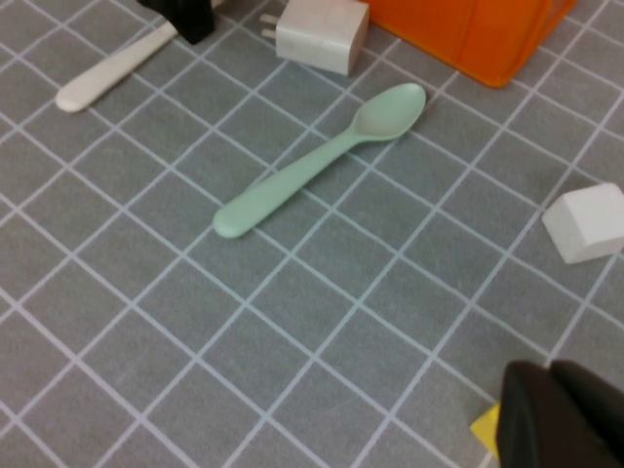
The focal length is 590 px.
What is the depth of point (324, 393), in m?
0.31
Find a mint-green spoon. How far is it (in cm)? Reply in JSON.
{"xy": [322, 162], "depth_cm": 36.4}
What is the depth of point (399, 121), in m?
0.39
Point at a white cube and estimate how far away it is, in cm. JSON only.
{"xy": [589, 222], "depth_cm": 32.7}
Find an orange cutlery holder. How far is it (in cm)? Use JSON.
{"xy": [479, 30], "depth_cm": 37.9}
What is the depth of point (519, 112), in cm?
40.0
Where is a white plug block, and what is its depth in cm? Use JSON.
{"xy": [322, 32], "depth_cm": 39.5}
